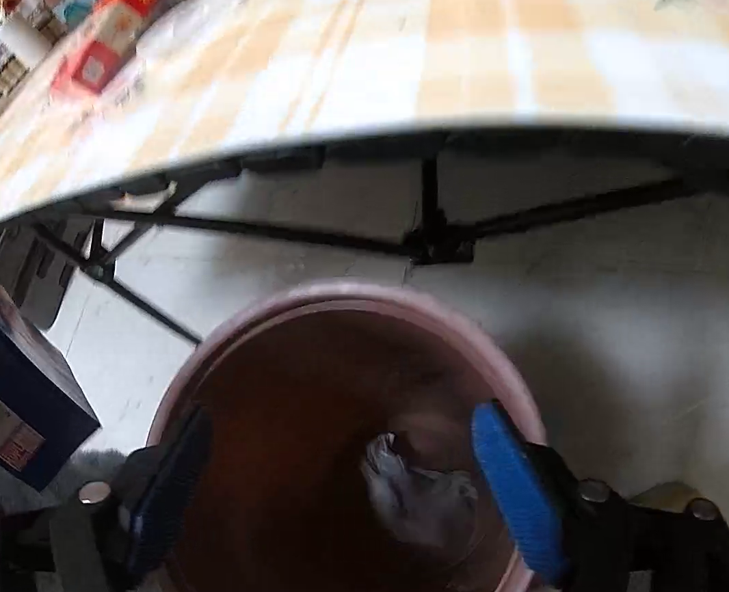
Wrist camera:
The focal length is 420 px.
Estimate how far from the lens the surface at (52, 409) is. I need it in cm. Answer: ~10.8 cm.
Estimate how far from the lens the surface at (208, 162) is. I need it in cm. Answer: ~11.6 cm.
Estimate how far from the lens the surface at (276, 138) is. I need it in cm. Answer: ~10.7 cm.
